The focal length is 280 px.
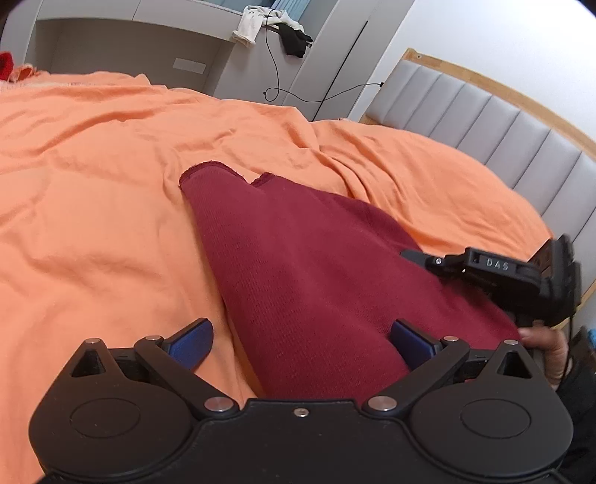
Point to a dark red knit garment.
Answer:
[298,260]

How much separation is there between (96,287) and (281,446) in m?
0.126

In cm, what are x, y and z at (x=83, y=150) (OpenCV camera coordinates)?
(-22.2, -10.8, 20.1)

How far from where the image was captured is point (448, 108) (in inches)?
41.78

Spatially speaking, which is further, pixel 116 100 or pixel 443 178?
pixel 443 178

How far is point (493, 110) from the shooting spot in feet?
2.914

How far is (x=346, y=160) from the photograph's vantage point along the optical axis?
49.7 cm

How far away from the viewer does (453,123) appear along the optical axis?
3.435ft

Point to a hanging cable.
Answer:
(277,75)

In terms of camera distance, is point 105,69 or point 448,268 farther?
point 105,69

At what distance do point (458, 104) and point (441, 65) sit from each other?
336mm

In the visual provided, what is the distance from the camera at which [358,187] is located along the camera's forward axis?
405 millimetres

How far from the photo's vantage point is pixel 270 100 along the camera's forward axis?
1626 mm

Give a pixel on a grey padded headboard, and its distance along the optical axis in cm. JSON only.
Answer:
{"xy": [484, 111], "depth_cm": 92.2}

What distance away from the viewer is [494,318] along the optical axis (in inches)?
7.69

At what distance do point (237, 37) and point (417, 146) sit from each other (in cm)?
138.1

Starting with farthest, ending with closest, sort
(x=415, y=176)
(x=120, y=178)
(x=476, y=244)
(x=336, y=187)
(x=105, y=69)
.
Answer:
(x=105, y=69)
(x=415, y=176)
(x=476, y=244)
(x=336, y=187)
(x=120, y=178)

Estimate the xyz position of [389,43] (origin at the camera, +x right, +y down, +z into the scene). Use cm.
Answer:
(66.0, -166.0, 161.2)

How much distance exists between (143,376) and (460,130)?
135.6 cm

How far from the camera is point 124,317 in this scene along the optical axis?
0.110 metres

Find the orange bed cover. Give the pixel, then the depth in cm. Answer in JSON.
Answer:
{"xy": [93, 223], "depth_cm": 15.1}
